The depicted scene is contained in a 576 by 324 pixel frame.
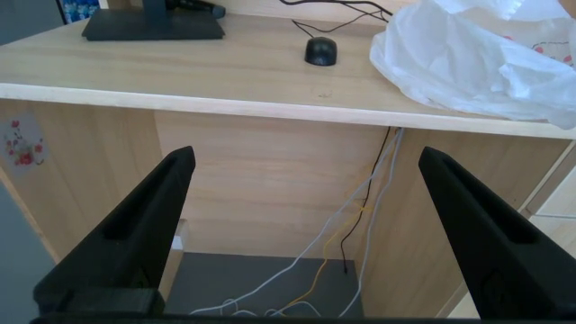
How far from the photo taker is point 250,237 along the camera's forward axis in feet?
3.856

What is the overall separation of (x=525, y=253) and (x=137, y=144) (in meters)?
0.819

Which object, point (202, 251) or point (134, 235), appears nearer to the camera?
point (134, 235)

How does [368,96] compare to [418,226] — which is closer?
[368,96]

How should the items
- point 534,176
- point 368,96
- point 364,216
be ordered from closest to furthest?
point 368,96, point 534,176, point 364,216

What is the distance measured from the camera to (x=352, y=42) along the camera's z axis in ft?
1.872

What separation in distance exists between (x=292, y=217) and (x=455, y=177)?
99.8 centimetres

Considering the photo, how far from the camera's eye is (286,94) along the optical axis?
1.140 ft

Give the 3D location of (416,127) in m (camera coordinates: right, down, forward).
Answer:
(0.153, -0.051, 0.340)

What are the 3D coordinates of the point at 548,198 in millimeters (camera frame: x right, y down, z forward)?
(379, 38, 418)

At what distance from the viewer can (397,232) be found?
2.779ft

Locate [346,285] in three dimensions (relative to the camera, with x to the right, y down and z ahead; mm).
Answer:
(243, 442, 1143)

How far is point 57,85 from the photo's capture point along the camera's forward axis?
32.4 centimetres

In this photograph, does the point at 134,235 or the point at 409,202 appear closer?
the point at 134,235

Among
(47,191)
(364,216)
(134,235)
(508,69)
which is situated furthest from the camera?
(364,216)

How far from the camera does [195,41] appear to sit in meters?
0.507

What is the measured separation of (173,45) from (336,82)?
11.06 inches

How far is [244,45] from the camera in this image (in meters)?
0.506

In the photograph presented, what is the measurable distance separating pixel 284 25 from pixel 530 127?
1.623 ft

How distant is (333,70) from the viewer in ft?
1.426

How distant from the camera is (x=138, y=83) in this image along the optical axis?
0.346 m

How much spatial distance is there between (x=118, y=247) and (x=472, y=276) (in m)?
0.107

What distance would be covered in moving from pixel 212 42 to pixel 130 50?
131 mm
